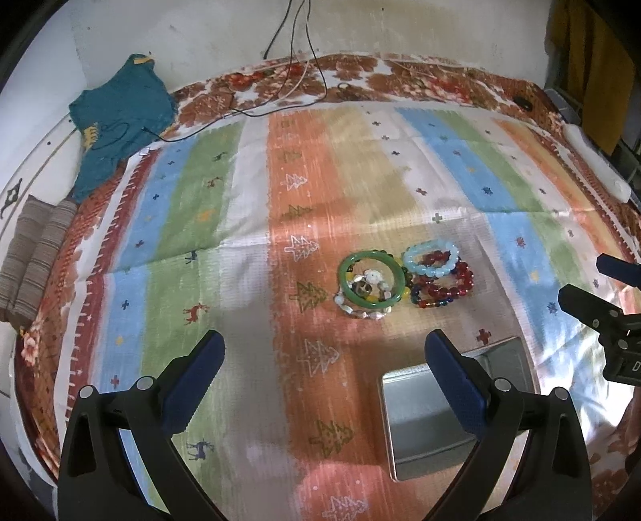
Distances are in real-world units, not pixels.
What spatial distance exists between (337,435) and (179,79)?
1.13 m

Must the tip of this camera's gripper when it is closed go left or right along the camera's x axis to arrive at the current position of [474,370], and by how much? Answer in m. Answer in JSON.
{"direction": "right", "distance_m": 0.055}

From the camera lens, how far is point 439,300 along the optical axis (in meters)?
0.26

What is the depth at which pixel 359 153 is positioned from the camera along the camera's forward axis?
410 mm

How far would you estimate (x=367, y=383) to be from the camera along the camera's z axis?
219 millimetres

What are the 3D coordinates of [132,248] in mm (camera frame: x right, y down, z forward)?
(-323, -27, 321)

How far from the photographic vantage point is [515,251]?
28.9 centimetres

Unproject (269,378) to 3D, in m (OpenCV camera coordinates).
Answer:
(-0.054, 0.111, 0.217)

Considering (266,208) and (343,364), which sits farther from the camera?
(266,208)

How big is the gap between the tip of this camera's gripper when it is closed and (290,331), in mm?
126

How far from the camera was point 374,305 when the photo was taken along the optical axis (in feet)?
0.84

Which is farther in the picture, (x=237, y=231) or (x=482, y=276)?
(x=237, y=231)

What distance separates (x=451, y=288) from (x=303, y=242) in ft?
0.63

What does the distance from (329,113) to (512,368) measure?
583 mm

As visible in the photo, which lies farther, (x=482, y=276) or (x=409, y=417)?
(x=482, y=276)

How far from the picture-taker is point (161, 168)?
438 millimetres

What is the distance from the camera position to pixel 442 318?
0.829 ft

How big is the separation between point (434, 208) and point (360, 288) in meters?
0.17

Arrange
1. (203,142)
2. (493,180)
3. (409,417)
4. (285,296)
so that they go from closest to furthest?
1. (409,417)
2. (285,296)
3. (493,180)
4. (203,142)

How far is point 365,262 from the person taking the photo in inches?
11.51

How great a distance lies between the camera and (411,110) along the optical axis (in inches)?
20.52

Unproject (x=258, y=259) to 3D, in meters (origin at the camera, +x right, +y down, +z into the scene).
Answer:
(-0.082, -0.007, 0.296)

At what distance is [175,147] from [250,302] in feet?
1.62

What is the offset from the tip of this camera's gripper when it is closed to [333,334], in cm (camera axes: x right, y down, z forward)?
(0.9, 3.7, 11.6)

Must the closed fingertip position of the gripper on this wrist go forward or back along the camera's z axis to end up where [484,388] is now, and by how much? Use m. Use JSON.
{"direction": "back", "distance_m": 0.068}

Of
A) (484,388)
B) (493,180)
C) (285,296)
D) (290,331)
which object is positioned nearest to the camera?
(484,388)

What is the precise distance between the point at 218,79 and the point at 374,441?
103.2 centimetres
